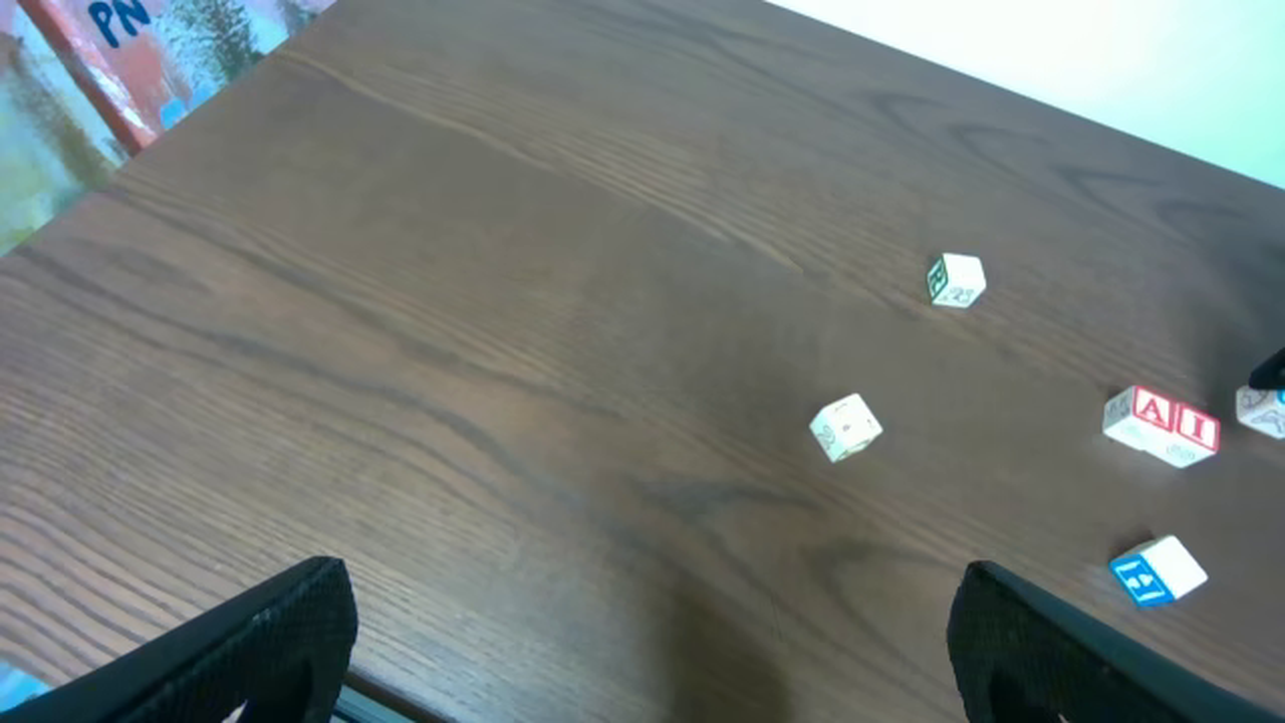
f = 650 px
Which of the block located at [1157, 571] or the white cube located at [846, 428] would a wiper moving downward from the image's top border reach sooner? The white cube
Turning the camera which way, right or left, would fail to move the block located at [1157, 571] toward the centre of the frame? Left
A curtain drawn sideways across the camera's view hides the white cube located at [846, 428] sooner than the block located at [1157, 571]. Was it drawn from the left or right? Left
